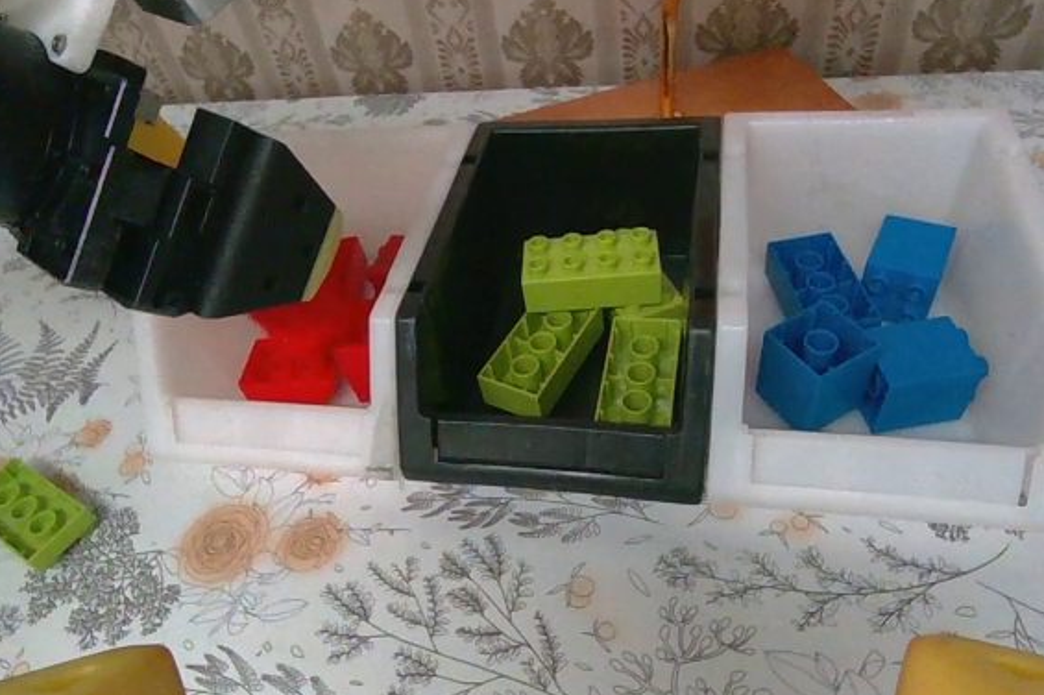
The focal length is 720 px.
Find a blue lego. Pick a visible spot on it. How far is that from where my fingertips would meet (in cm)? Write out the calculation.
Where the fingertips would meet: at (541, 679), depth ~ 9.3 cm
Blue lego: at (910, 252), depth ~ 32.4 cm
Forward = object depth - fingertip depth = 32.4 - 9.3 = 23.1 cm
Right of the fingertips ~ 17.0 cm
Down from the fingertips ~ -10.4 cm
Total distance = sqrt(forward**2 + right**2 + down**2) = sqrt(23.1**2 + 17.0**2 + (-10.4)**2) = 30.5 cm
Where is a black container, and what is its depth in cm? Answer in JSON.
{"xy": [546, 178], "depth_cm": 36.2}
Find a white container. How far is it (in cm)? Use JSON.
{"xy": [1000, 468], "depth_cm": 24.3}
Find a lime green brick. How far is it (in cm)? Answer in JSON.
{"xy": [19, 505], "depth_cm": 33.5}
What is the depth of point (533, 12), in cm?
51.4
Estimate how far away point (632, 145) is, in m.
0.345
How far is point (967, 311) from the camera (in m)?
0.312
